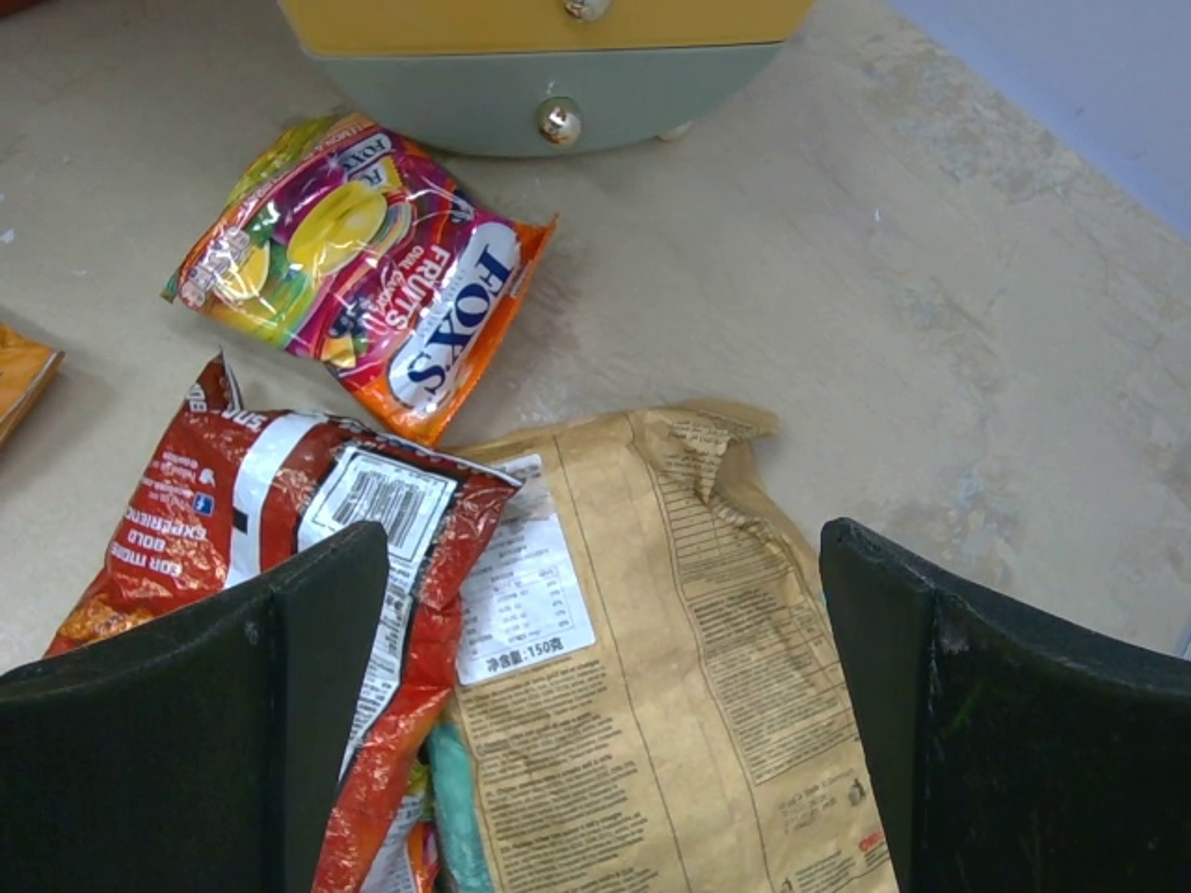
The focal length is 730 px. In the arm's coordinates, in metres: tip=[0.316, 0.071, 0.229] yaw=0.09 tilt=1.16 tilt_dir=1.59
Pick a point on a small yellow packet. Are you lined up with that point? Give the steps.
Small yellow packet: pixel (26, 361)
Where the gripper would land, going straight down: (538, 592)
Error right in the picture ≈ -0.226 m
Error up in the picture ≈ 0.098 m
Picture right, in the arm's axes = (cos(yaw), sin(yaw)) = (cos(0.09), sin(0.09)) = (0.996, 0.090)
Picture up, in the arm's axes = (-sin(yaw), cos(yaw)) = (-0.090, 0.996)
Move = error right × picture right + error up × picture up = -0.226 × (0.996, 0.090) + 0.098 × (-0.090, 0.996) = (-0.234, 0.077) m
New position = tip + move = (0.316, 0.071) + (-0.234, 0.077) = (0.082, 0.148) m
Length of the move = √((-0.234)² + 0.077²) = 0.246 m
Lined up (within 0.02 m)? 0.246 ≥ 0.02, so no
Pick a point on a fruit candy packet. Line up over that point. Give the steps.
Fruit candy packet: pixel (348, 252)
Where the gripper would land, going straight down: (538, 592)
Error right in the picture ≈ -0.091 m
Error up in the picture ≈ 0.155 m
Picture right, in the arm's axes = (cos(yaw), sin(yaw)) = (cos(0.09), sin(0.09)) = (0.996, 0.090)
Picture up, in the arm's axes = (-sin(yaw), cos(yaw)) = (-0.090, 0.996)
Move = error right × picture right + error up × picture up = -0.091 × (0.996, 0.090) + 0.155 × (-0.090, 0.996) = (-0.105, 0.146) m
New position = tip + move = (0.316, 0.071) + (-0.105, 0.146) = (0.211, 0.217) m
Length of the move = √((-0.105)² + 0.146²) = 0.180 m
Lined up already (within 0.02 m)? 0.180 ≥ 0.02, so no
